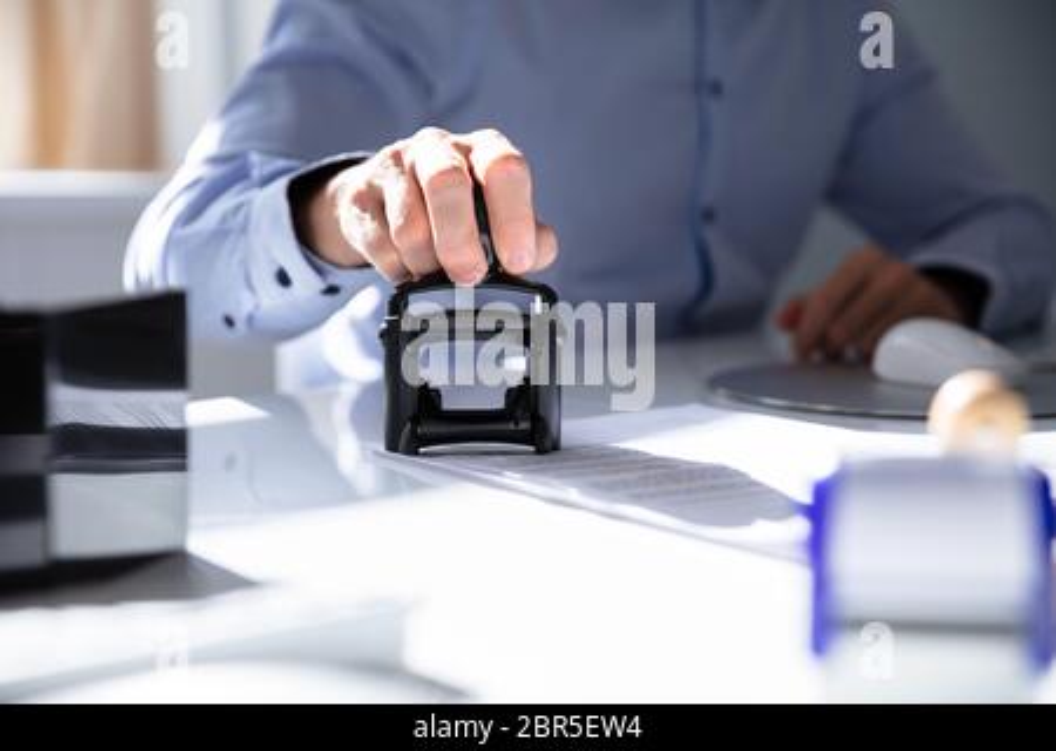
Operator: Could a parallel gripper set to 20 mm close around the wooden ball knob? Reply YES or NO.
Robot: NO.
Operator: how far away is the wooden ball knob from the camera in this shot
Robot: 813 mm from the camera.
